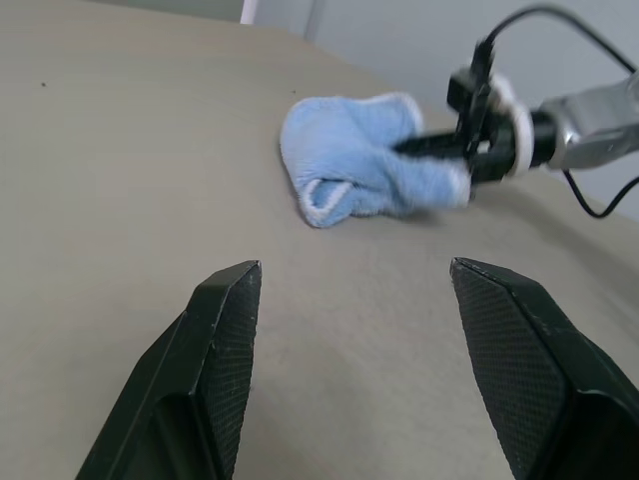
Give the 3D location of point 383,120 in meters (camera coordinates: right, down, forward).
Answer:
(0.054, -0.102, 0.331)

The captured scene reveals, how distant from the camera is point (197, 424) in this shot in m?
0.061

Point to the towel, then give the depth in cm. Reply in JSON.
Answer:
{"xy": [349, 165], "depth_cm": 29.1}

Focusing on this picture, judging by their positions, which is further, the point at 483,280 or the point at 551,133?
the point at 551,133

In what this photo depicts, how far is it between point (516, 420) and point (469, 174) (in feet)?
0.868

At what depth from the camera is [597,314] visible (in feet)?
1.056

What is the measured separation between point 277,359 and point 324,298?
5.6cm

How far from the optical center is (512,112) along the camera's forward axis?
306mm

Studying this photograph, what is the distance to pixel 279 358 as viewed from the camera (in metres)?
0.189

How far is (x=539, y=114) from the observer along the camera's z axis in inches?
12.39

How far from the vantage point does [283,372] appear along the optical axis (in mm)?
184

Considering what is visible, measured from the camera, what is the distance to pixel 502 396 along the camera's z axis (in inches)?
3.01

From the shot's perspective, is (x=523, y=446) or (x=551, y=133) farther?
(x=551, y=133)

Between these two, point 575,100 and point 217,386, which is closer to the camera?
point 217,386

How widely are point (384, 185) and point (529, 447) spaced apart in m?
0.250

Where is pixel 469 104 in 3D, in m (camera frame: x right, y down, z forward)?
(0.114, -0.104, 0.296)

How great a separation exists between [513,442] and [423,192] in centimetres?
24.8

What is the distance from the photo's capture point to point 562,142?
0.309m
